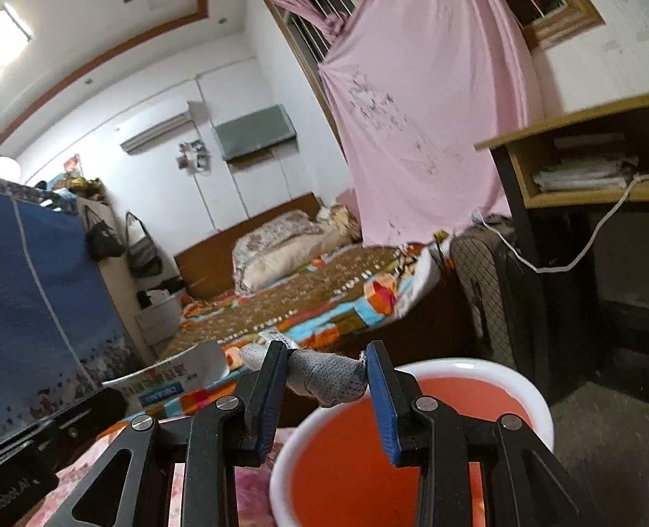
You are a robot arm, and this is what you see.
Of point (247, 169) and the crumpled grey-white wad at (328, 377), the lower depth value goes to the crumpled grey-white wad at (328, 377).
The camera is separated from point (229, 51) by 241 centimeters.
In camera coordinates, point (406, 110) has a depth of 112 centimeters.
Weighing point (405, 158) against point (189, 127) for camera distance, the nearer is point (405, 158).
